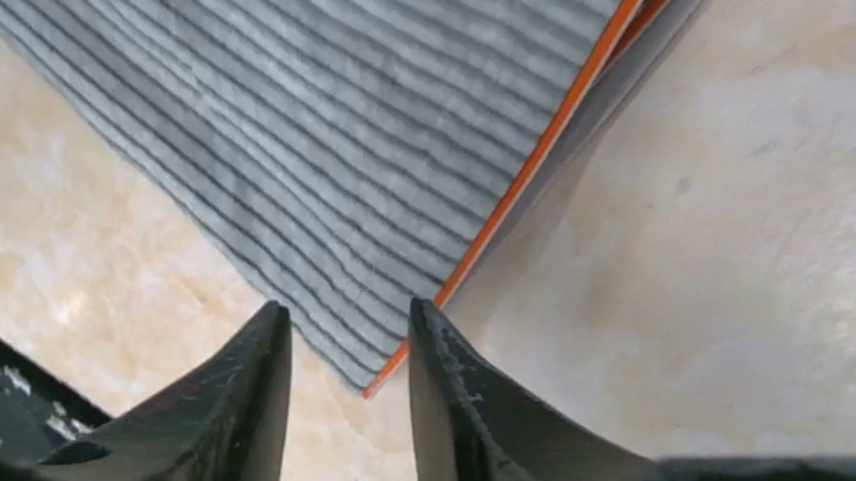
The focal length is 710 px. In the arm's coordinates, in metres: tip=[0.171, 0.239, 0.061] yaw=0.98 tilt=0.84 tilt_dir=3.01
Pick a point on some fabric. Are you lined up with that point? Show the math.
Fabric: at (323, 0)
Going straight down, the gripper lands at: (417, 277)
Offset right in the image ~ -0.031 m
Offset up in the image ~ 0.072 m
Image right, in the arm's axes = (cos(yaw), sin(yaw)) = (cos(0.98), sin(0.98)) = (0.557, 0.830)
Image up, in the arm's axes = (-sin(yaw), cos(yaw)) = (-0.830, 0.557)
Move = offset right * image right + offset up * image up = -0.031 * (0.557, 0.830) + 0.072 * (-0.830, 0.557) = (-0.077, 0.014) m
Target = tip + move = (0.171, 0.239) + (-0.077, 0.014) = (0.094, 0.253) m
Distance to move = sqrt((-0.077)**2 + 0.014**2) = 0.078 m
Lined up (within 0.02 m)? 0.078 >= 0.02, so no
